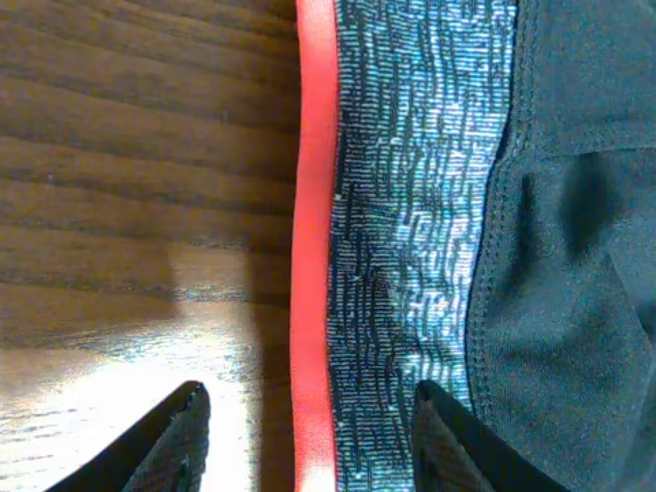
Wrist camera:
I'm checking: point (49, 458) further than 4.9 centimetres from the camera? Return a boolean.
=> true
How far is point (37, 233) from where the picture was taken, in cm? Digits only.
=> 9.9
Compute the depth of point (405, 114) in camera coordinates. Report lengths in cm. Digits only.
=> 11.8
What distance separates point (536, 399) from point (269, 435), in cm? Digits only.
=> 8.5
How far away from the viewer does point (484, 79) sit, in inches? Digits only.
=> 5.0
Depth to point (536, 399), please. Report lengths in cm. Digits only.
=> 14.5
